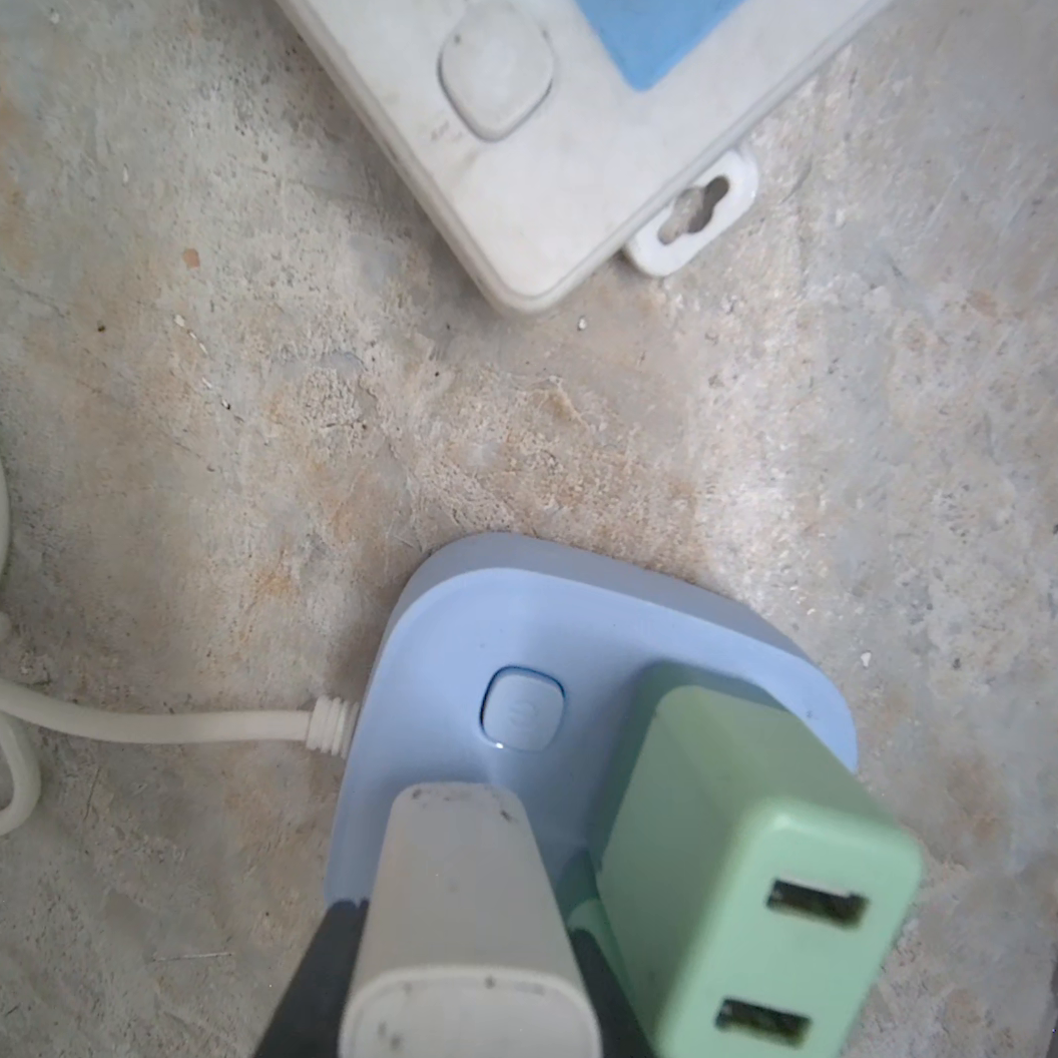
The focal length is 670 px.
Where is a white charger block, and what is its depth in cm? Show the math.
Pixel: (472, 1035)
Edge pixels: (359, 950), (570, 950)
Apparent size = 570 - 359 = 211 px
Actual size ≈ 2.2 cm
Distance = focal length × actual size / apparent size = 670 × 2.2 / 211 = 7.0 cm
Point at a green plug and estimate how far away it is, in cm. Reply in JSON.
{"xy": [759, 873], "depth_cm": 8.3}
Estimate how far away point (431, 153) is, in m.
0.11
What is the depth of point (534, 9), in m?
0.10
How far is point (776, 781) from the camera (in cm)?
8.6
